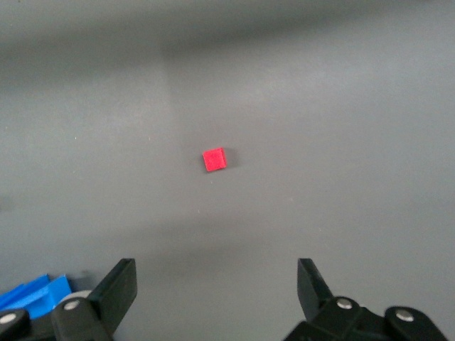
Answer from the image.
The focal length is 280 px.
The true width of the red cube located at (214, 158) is 4.0 centimeters.
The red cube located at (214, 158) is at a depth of 52.7 centimeters.
